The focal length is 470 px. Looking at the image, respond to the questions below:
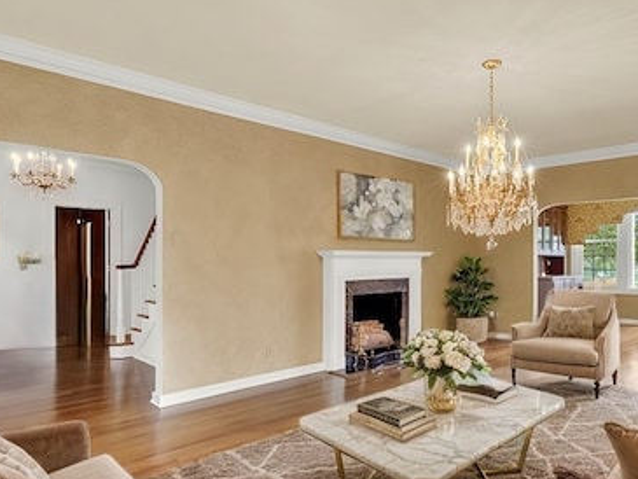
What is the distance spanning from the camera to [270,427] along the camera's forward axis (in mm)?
3562

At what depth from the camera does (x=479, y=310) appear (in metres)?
6.86

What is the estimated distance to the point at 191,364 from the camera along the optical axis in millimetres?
4263

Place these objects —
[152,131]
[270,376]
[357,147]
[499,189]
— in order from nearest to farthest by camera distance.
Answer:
1. [499,189]
2. [152,131]
3. [270,376]
4. [357,147]

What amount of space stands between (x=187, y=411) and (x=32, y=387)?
72.9 inches

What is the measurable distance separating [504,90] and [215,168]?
270cm

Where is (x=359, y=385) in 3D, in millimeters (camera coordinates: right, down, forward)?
(424, 1495, 4730)

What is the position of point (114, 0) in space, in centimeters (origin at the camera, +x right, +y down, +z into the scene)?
(-116, -137, 282)

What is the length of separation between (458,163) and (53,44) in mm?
5365

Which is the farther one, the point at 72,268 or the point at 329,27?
the point at 72,268

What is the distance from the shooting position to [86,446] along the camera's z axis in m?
2.06

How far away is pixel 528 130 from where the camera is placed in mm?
5261

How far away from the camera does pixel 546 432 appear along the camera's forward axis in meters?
3.28

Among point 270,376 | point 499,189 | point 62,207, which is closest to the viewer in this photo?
point 499,189

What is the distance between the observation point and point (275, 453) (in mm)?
3047

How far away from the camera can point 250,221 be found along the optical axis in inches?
188

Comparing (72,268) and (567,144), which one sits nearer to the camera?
(567,144)

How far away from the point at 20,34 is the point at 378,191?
13.0 feet

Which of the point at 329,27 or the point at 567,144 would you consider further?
the point at 567,144

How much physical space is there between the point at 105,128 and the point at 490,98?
3.30 meters

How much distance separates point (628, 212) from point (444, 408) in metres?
8.45

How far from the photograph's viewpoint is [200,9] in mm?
2869

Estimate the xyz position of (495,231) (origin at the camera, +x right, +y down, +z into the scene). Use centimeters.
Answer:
(137, -6, 355)
